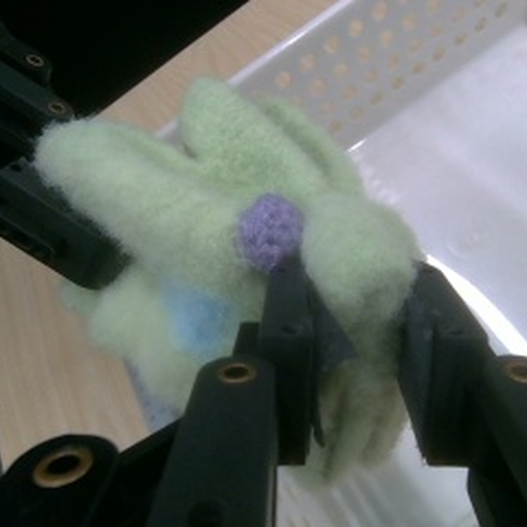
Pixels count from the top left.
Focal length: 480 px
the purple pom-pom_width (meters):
0.013
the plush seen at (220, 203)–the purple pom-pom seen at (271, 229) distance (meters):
0.012
